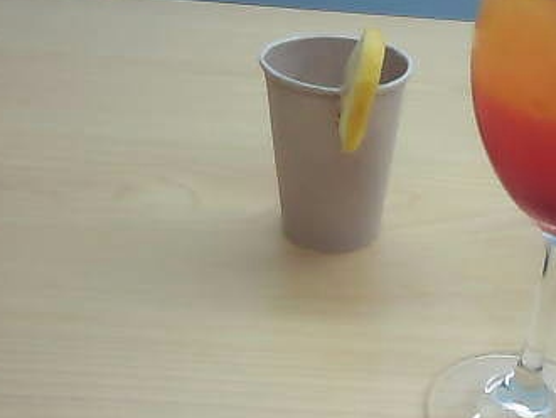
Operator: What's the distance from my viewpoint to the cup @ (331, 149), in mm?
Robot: 354 millimetres
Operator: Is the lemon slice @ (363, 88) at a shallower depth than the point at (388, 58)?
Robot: Yes
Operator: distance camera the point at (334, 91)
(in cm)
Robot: 33.8 centimetres
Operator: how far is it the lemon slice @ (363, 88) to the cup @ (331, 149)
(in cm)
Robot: 4.9 centimetres
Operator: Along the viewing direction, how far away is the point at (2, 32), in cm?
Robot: 67.3 centimetres
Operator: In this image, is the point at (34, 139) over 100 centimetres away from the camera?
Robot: No
